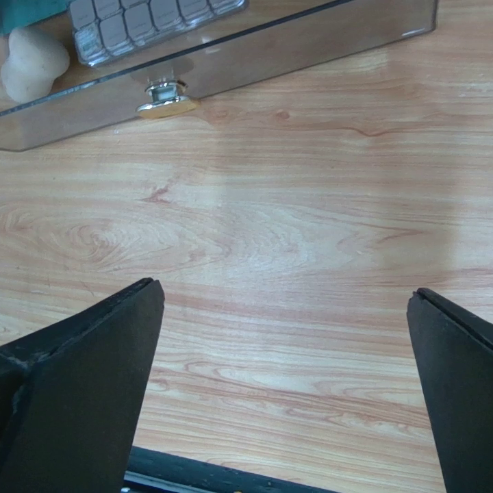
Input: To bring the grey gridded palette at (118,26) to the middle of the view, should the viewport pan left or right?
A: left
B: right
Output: A
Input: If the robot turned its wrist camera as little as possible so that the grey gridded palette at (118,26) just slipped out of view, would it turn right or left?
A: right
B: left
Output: A
